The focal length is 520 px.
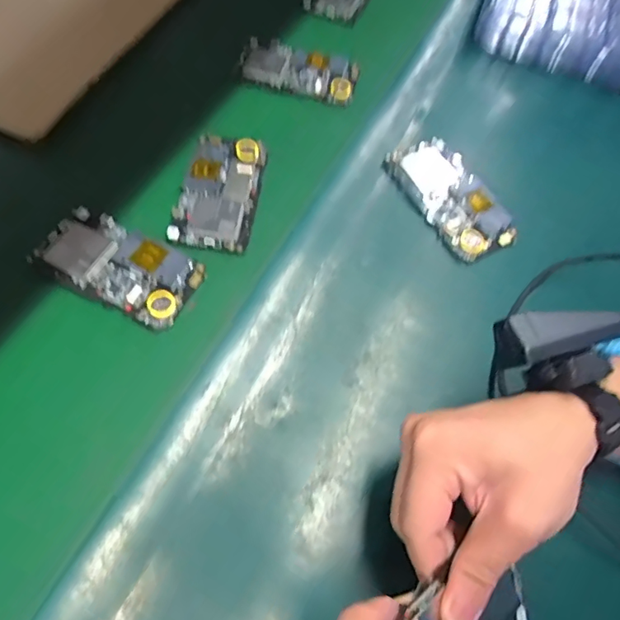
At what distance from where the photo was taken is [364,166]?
0.490 meters

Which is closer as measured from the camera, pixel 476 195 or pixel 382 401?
pixel 382 401

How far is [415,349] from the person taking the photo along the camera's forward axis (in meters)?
0.393

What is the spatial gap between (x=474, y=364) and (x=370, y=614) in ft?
0.718

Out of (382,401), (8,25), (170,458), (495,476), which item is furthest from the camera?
(8,25)

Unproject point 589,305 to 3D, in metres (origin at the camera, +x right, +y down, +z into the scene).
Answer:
(0.223, -0.004, 0.413)

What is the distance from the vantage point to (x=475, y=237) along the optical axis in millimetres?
441

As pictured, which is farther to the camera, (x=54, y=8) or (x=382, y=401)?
(x=54, y=8)

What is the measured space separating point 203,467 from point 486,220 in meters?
0.312

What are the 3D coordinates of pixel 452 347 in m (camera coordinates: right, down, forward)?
(0.109, 0.029, 0.398)

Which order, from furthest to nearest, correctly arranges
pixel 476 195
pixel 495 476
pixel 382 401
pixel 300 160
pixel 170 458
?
1. pixel 300 160
2. pixel 476 195
3. pixel 382 401
4. pixel 170 458
5. pixel 495 476

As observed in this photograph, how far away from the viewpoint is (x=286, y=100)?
0.525 meters

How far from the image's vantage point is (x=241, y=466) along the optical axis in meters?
0.342

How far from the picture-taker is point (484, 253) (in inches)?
17.49

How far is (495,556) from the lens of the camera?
25.1cm

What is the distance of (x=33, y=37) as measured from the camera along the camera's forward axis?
58.5cm

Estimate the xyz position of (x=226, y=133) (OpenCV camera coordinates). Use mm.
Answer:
(-88, -185, 542)

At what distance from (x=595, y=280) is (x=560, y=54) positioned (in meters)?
0.298

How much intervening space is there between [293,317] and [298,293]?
2.1cm

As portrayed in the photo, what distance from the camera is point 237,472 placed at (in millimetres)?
340

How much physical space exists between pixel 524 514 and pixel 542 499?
0.013 meters

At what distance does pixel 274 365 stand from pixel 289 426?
0.044m

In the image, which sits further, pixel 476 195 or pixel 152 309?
pixel 476 195
